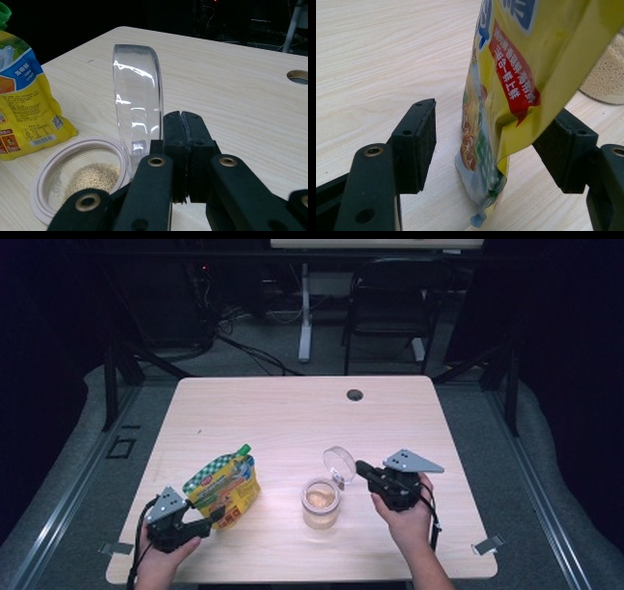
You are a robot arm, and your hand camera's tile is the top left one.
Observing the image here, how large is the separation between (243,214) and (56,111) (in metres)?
0.294

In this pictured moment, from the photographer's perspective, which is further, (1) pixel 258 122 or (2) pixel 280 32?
(2) pixel 280 32

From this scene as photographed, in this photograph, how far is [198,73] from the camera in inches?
16.45

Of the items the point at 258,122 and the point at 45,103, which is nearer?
the point at 45,103

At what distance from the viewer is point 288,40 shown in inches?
55.89

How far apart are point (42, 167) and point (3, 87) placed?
13.3 cm

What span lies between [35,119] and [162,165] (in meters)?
0.264

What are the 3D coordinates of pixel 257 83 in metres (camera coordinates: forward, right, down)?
(0.371, 0.188, -0.059)

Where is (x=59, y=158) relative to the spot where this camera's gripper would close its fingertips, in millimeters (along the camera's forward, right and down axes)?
(70, -95, 28)

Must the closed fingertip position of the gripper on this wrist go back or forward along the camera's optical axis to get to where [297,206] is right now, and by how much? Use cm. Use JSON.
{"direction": "back", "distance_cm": 5.9}

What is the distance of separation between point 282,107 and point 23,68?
0.361 m

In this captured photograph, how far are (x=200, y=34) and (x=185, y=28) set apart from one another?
39.5 centimetres

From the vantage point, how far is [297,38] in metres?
1.511

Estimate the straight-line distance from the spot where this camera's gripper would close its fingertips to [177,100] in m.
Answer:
0.256

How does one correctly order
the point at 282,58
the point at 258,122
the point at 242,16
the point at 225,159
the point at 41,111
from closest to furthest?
the point at 225,159, the point at 41,111, the point at 258,122, the point at 282,58, the point at 242,16

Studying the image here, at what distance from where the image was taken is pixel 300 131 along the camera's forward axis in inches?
11.03

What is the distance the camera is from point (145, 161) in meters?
0.073

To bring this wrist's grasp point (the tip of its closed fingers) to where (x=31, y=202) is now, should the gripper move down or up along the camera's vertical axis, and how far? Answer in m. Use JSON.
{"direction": "down", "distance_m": 0.053}

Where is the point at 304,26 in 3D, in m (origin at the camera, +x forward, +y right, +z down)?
(1.311, 0.980, -0.579)

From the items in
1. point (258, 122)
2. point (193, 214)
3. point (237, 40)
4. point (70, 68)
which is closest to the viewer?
point (193, 214)

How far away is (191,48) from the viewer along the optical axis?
507mm

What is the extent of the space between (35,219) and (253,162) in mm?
265

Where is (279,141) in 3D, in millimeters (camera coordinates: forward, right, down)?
(272, 168, 34)

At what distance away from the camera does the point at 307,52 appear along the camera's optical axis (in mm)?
1503

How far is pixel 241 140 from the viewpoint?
0.926ft

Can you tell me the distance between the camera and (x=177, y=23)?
1.596 metres

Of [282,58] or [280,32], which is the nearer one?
[282,58]
